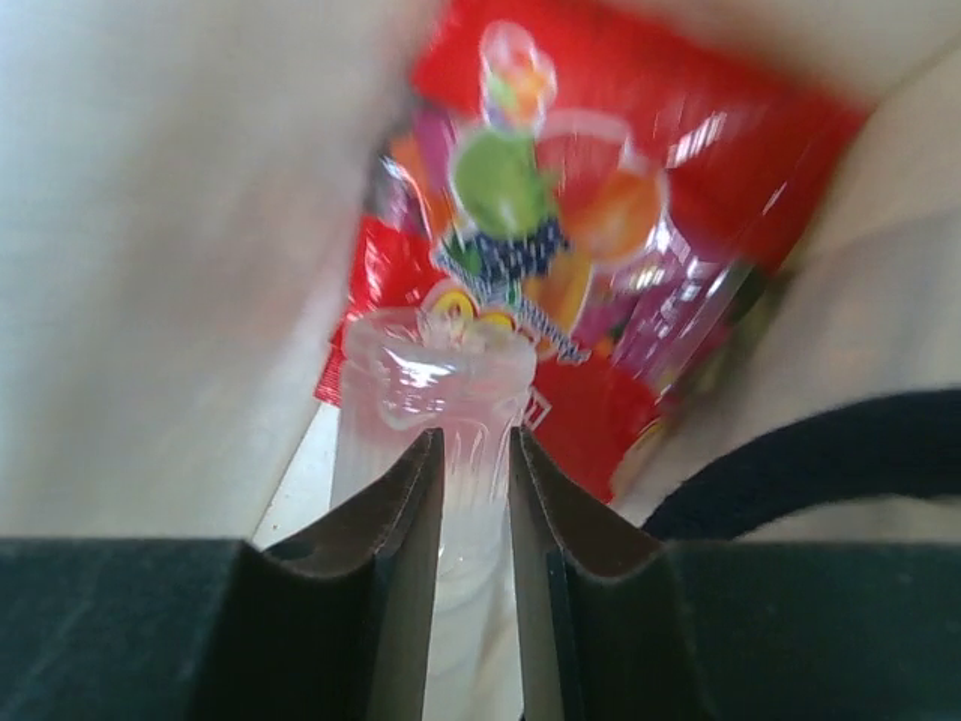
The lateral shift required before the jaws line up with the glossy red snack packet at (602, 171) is 0.039 m to the right.
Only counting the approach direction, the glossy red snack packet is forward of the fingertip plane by 0.082 m.
